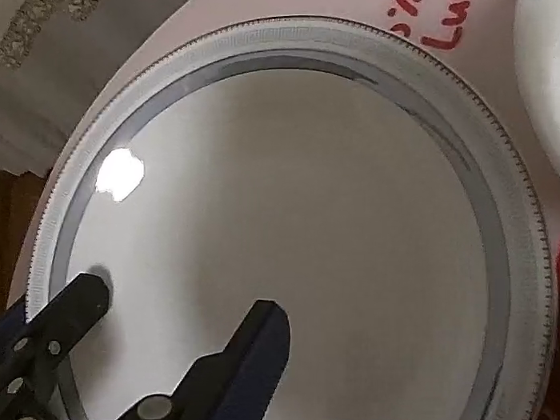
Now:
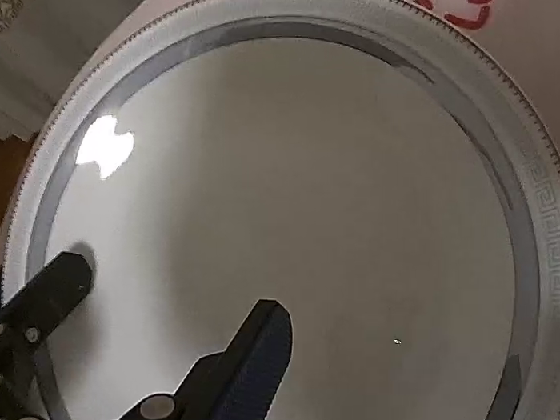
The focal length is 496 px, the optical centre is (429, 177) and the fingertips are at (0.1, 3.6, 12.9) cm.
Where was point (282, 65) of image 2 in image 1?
[270, 94]
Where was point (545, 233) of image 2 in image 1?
[514, 238]
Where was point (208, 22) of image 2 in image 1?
[208, 58]
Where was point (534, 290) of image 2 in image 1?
[505, 292]
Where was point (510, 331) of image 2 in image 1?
[485, 329]
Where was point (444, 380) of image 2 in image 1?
[420, 372]
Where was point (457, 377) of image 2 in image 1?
[431, 369]
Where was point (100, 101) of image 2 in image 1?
[113, 134]
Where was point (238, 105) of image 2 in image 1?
[238, 133]
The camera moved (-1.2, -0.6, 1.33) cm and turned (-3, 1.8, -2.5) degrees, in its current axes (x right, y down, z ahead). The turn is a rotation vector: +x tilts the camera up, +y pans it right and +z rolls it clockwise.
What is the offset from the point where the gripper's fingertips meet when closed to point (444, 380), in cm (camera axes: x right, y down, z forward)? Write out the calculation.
Match in image 1: (420, 372)
Lens distortion: large, but it has little effect on this depth
Without the rotation = (420, 372) rotated by (3, -1.8, 2.5) degrees = (397, 342)
Parallax in x = 397 - 444 = -47 px
Pixels from centre = 397 - 429 = -32 px
Depth = (focal length × move right - pixels from centre × move ahead) / parallax = (496 × (-1.2) - (-32) × 1.33) / (-47) = (-595.2 - (-42.56)) / (-47) = -552.64 / (-47) = 11.8 cm
Right of the camera ≈ 0.4 cm
Down from the camera ≈ 5.1 cm
Offset = (right, down, depth) - fingertips = (0.4, 5.1, 11.8) - (0.1, 3.6, 12.9) = (0.3, 1.5, -1.1) cm
Between the fingers? maybe
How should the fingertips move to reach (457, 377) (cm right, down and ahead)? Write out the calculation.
Match in image 1: (431, 369)
Lens distortion: large, but it has little effect on this depth
Without the rotation = (431, 369) rotated by (3, -1.8, 2.5) degrees = (408, 339)
Parallax in x = 408 - 457 = -49 px
Pixels from centre = 408 - 429 = -21 px
Depth = (focal length × move right - pixels from centre × move ahead) / parallax = (496 × (-1.2) - (-21) × 1.33) / (-49) = (-595.2 - (-27.93)) / (-49) = -567.27 / (-49) = 11.6 cm
Right of the camera ≈ 0.7 cm
Down from the camera ≈ 5.0 cm
Offset = (right, down, depth) - fingertips = (0.7, 5.0, 11.6) - (0.1, 3.6, 12.9) = (0.6, 1.4, -1.3) cm
Between the fingers? yes
